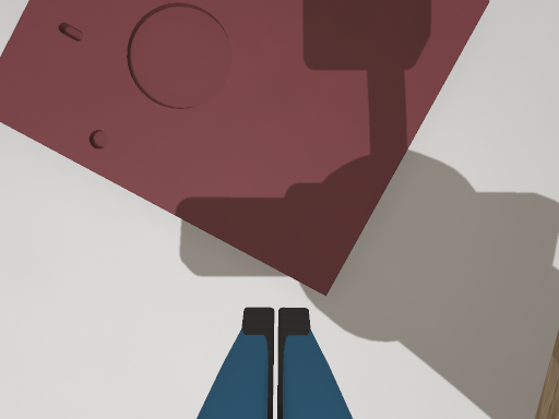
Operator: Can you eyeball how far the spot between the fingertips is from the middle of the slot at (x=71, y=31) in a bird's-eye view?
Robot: 148 millimetres
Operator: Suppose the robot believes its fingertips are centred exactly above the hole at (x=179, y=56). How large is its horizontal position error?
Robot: 111 millimetres
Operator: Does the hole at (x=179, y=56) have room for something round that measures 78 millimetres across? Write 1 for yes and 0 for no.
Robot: 0
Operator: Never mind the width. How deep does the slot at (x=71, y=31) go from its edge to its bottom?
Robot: 5 millimetres
